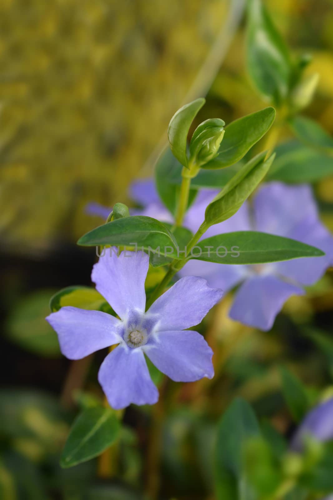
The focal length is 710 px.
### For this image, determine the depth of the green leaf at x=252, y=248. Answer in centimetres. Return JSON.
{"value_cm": 18}

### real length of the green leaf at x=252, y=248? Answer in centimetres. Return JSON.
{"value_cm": 3}

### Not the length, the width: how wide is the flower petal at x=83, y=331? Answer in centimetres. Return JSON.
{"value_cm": 1}

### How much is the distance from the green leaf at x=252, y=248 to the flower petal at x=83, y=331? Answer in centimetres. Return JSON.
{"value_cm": 5}

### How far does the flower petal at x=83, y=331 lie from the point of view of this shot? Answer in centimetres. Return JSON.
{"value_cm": 17}

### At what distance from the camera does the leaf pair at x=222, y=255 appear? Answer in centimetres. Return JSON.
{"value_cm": 18}

